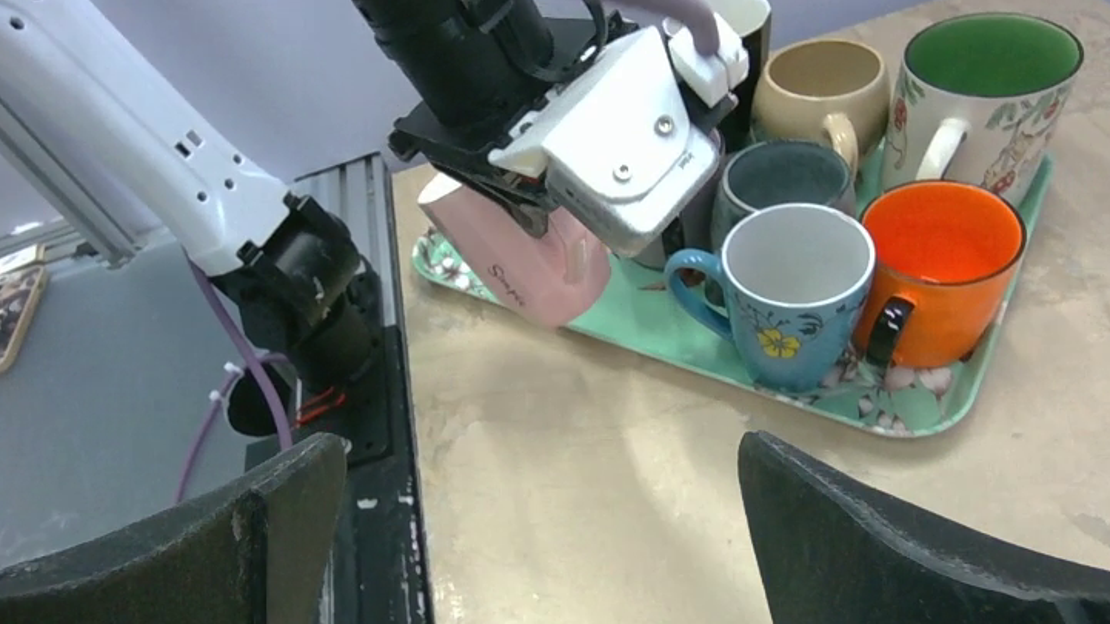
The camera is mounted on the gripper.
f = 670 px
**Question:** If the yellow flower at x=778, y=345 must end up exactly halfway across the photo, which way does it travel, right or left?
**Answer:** left

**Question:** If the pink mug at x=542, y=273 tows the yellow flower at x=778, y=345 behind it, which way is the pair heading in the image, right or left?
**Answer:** left

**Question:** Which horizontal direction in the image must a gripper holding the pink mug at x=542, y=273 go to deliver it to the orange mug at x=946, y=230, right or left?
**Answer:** right

